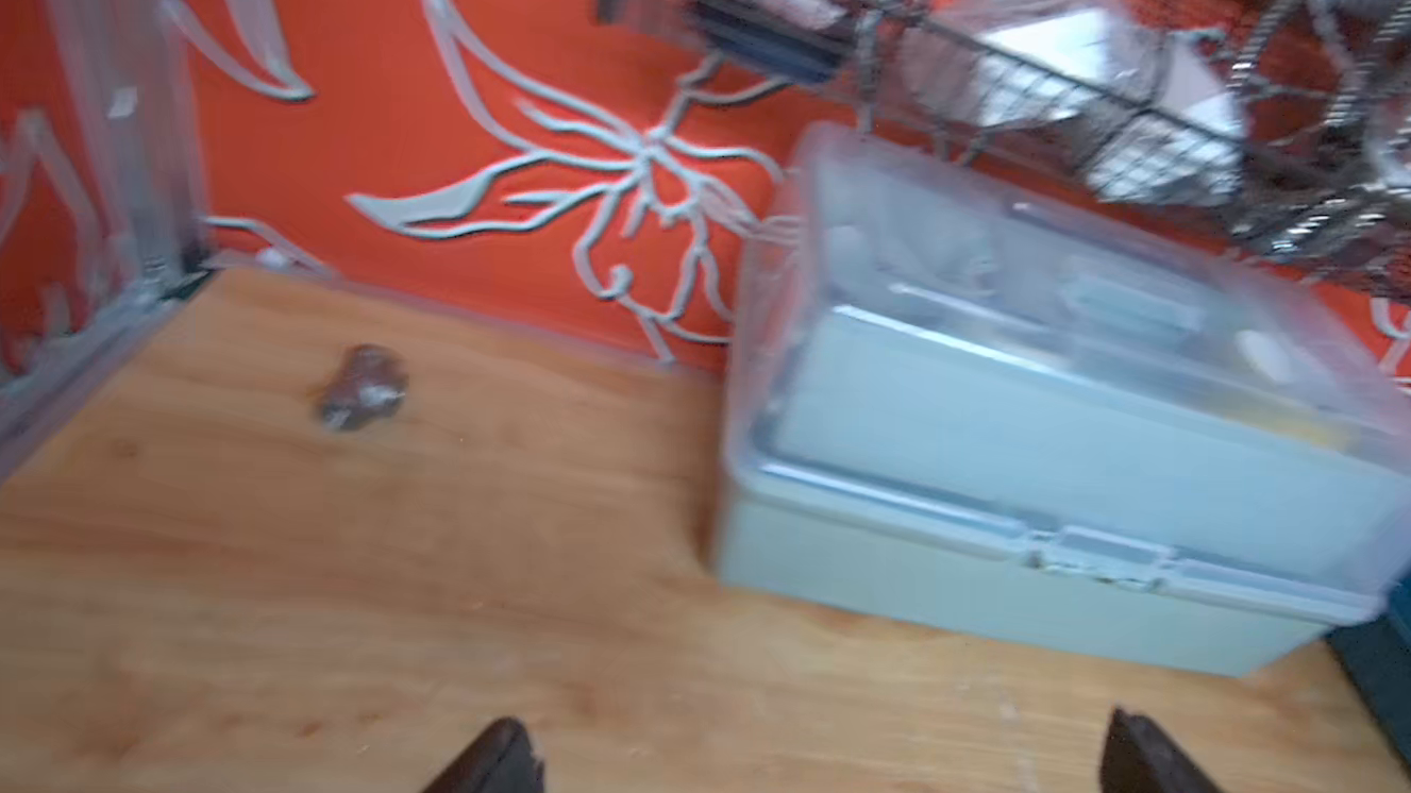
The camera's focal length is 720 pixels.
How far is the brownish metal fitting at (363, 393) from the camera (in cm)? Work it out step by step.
True size ≈ 5.9 cm
Edge pixels: (338, 430), (392, 351)
Size in pixels = √((392 − 338)² + (430 − 351)²) = 96 px
Distance from the camera = focal length × true size / size in pixels = 720 × 5.9 / 96 = 44.2 cm
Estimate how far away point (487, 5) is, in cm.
42.9
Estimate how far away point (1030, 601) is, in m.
0.42
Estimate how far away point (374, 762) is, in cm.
31.4
